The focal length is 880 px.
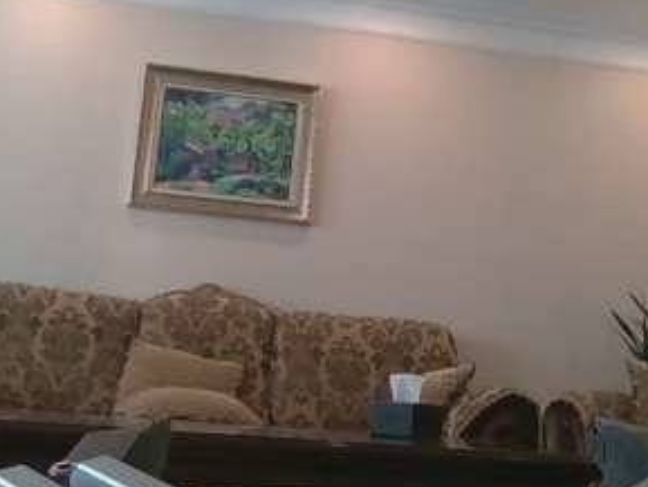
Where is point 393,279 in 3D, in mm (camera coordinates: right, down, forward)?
(315, 162, 3994)

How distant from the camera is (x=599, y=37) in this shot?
4380mm

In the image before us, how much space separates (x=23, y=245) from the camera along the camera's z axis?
3764 mm

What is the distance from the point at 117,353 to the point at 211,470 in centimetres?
189.8

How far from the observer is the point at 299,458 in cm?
165.3

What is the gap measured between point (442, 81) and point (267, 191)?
101.6 centimetres

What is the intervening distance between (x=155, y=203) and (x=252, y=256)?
0.485 m

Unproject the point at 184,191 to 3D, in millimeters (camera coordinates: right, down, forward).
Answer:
(-617, -230, 3910)

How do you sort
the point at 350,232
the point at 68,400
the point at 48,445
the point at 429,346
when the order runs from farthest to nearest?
the point at 350,232 > the point at 429,346 > the point at 68,400 > the point at 48,445

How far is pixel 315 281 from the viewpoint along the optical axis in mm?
3937

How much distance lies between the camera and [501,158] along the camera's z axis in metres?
4.184

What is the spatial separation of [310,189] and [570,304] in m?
1.331

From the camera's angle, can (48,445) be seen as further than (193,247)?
No

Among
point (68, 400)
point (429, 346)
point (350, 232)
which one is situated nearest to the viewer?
point (68, 400)

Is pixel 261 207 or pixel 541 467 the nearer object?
pixel 541 467

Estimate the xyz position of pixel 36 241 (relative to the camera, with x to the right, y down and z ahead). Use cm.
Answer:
(-122.9, -1.0, 377.7)

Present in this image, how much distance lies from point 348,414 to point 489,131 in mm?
1582

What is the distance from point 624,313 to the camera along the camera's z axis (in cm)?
413.8

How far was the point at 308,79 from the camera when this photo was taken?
4.101m

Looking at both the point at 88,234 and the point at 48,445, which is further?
the point at 88,234

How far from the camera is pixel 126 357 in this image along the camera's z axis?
343.4 cm

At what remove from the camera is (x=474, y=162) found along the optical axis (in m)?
4.156

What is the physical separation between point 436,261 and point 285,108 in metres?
0.985
